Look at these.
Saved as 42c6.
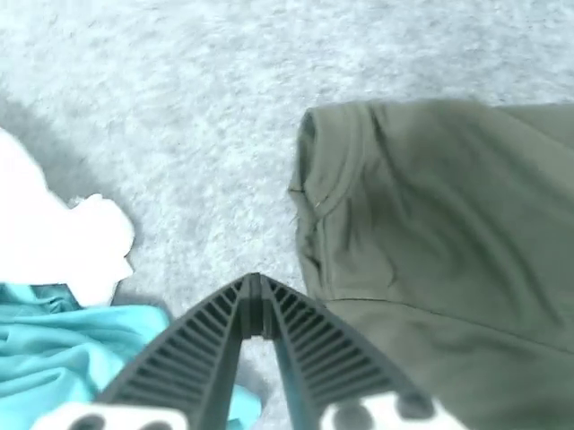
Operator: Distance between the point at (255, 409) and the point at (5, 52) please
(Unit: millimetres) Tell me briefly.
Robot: Roughly 325 mm.
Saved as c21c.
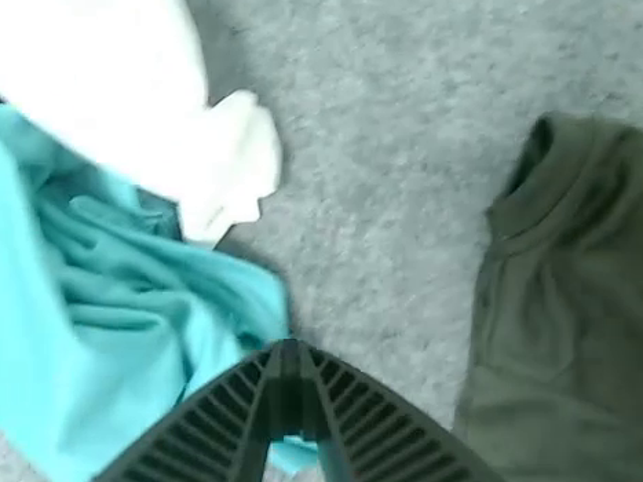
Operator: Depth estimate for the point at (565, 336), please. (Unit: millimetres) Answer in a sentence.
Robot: It's about 273 mm away.
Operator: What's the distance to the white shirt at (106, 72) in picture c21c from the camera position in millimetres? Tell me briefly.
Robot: Roughly 252 mm from the viewpoint.
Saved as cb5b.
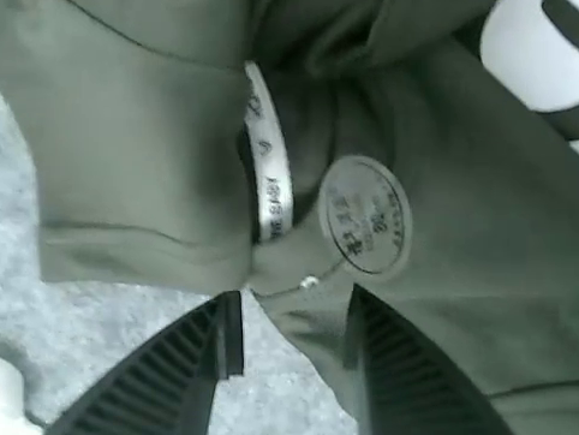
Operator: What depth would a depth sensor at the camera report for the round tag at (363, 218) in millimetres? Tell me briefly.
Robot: Somewhere near 170 mm.
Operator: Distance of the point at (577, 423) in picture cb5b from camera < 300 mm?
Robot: yes
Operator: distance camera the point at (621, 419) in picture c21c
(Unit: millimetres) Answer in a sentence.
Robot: Its depth is about 268 mm.
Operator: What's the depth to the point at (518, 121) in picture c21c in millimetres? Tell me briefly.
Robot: About 283 mm.
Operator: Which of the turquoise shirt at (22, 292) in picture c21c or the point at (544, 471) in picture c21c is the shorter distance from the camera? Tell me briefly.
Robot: The turquoise shirt at (22, 292) in picture c21c, it seems.
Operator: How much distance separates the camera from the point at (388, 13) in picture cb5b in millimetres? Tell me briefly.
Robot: Somewhere near 146 mm.
